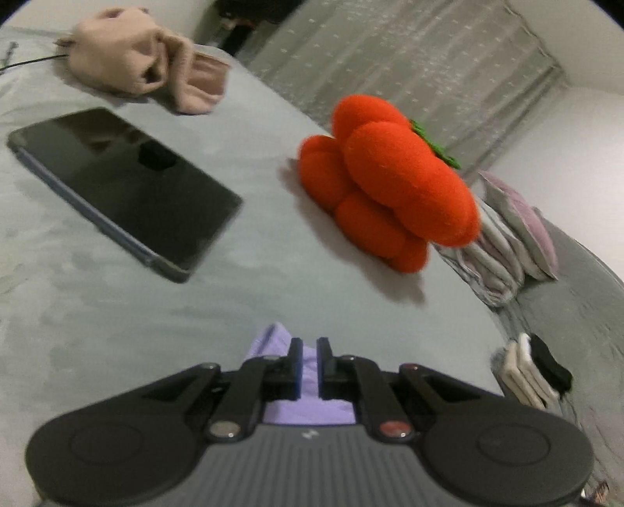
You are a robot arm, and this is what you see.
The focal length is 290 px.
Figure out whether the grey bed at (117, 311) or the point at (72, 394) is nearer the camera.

The point at (72, 394) is nearer the lens.

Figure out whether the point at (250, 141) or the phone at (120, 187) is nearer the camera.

The phone at (120, 187) is nearer the lens.

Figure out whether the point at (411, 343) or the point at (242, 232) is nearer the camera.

The point at (242, 232) is nearer the lens.

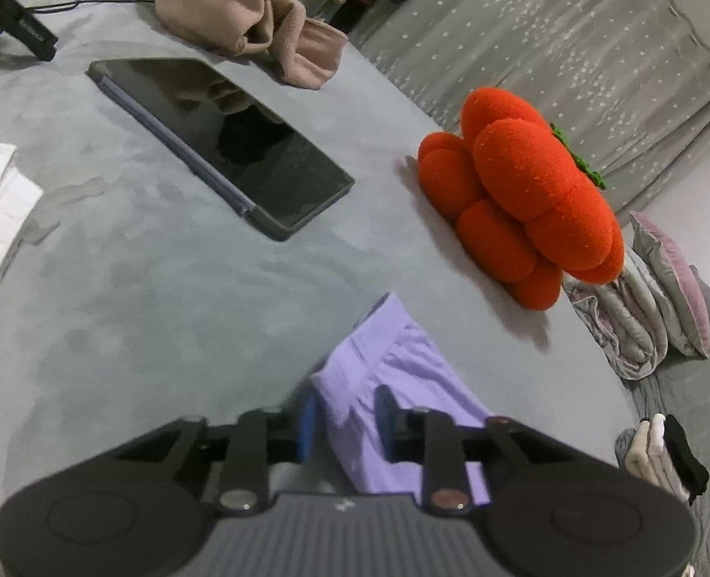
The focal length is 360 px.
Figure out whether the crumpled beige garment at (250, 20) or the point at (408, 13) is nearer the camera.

The crumpled beige garment at (250, 20) is nearer the lens.

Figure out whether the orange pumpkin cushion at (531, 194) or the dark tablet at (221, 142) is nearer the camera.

The dark tablet is nearer the lens.

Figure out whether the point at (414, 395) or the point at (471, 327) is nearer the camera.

The point at (414, 395) is nearer the lens.

